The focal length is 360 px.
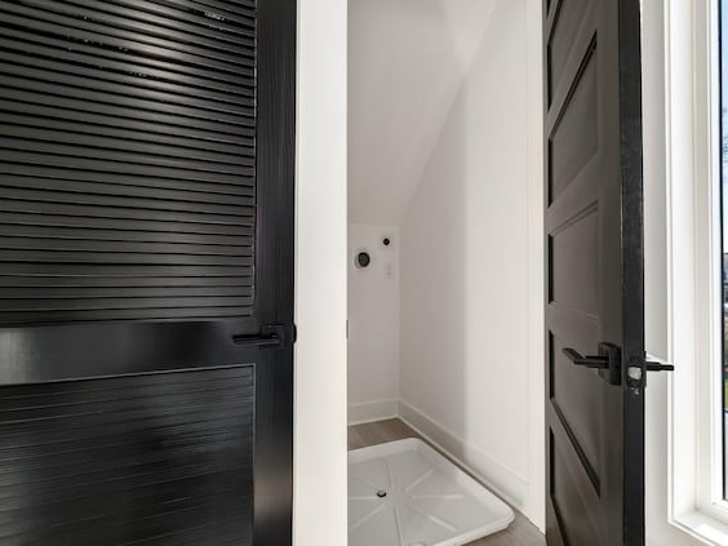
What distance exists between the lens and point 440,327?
7.71ft

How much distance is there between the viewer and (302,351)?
1.12 m

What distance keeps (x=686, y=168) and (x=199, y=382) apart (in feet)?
5.23

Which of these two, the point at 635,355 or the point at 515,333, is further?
the point at 515,333

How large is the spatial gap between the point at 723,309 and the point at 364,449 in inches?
71.1

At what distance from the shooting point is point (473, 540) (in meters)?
1.44

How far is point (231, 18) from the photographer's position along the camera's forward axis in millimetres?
1042

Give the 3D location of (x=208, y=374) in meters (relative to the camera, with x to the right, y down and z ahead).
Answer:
(-0.43, 0.28, 1.01)

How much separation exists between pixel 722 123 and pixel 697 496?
3.71 ft

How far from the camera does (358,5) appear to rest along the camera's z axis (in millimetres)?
1914

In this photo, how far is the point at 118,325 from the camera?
0.92 metres

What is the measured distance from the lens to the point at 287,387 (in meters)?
1.09

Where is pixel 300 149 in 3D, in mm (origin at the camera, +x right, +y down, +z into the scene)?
(-199, -387, 1123)

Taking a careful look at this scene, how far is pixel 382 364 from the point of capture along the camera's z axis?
2792mm

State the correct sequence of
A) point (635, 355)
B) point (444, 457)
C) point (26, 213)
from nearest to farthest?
point (635, 355), point (26, 213), point (444, 457)

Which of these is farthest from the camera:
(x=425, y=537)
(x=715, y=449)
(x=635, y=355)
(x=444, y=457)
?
(x=444, y=457)

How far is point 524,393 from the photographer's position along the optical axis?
1.66 m

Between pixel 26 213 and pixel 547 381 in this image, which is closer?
pixel 26 213

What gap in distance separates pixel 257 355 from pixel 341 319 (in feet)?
0.92

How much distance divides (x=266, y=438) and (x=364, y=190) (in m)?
1.85

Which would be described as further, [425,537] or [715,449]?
[425,537]

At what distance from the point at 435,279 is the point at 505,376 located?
823 millimetres

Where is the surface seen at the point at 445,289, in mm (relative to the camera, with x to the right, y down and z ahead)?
(533, 109, 2305)
